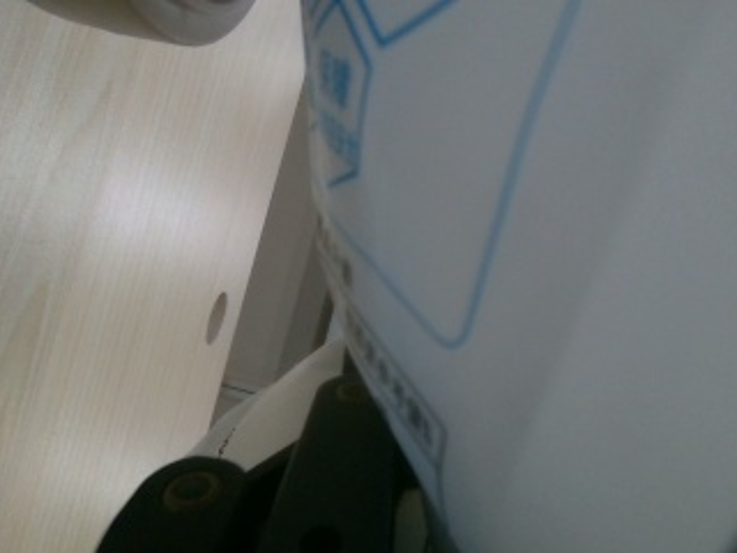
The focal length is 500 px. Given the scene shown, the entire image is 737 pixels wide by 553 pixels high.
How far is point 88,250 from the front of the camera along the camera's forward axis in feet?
0.711

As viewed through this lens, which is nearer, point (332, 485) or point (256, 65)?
point (332, 485)

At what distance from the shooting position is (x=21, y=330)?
188 millimetres

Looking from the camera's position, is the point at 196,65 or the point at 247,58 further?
the point at 247,58

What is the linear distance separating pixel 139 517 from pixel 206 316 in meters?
0.355

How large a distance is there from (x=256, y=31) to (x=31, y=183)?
22.3cm

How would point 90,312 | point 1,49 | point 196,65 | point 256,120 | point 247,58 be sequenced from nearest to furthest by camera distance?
point 1,49 < point 90,312 < point 196,65 < point 247,58 < point 256,120

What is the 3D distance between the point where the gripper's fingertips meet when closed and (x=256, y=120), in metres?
0.328

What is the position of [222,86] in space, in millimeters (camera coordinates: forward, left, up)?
(311, 90, 118)

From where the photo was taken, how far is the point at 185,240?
32.1 centimetres

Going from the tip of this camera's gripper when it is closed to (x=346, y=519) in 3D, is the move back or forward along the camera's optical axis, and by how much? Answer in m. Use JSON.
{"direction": "back", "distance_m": 0.052}

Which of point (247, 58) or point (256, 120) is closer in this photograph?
point (247, 58)

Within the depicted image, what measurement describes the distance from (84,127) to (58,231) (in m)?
0.041

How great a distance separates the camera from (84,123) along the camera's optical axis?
0.628 feet

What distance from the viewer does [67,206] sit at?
7.68 inches

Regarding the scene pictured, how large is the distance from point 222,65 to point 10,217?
0.576 ft

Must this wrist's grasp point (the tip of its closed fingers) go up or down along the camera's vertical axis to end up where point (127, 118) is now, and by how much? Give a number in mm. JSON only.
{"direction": "up", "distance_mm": 77}

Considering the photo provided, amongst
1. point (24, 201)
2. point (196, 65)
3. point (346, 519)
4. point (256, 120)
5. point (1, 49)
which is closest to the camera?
point (346, 519)

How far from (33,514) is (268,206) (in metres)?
0.334

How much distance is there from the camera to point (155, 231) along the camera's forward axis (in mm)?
274

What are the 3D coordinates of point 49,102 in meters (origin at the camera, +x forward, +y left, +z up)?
(0.171, 0.108, 0.059)

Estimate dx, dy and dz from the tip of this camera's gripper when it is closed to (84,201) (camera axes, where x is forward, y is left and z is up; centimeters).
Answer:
(9.2, 12.7, 3.9)

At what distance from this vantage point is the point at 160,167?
26.1cm

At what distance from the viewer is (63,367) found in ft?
0.728

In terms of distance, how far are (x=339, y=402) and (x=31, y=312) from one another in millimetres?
165

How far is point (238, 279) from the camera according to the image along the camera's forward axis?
1.550 feet

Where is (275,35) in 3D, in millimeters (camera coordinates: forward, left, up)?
(387, 72, 186)
